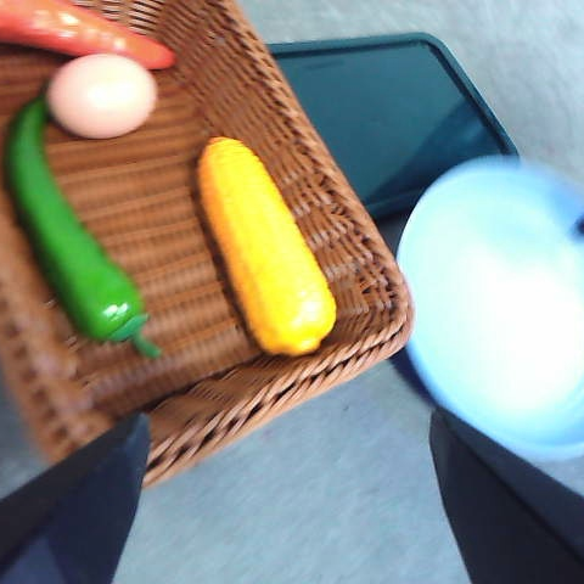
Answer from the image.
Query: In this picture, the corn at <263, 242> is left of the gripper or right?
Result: left
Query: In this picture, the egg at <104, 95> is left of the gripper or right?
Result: left
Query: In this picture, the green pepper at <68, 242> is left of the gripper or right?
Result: left
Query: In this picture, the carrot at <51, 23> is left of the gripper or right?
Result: left
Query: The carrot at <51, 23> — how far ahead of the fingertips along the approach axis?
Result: approx. 0.230 meters
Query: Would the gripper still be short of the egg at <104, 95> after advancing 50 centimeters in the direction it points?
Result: nope
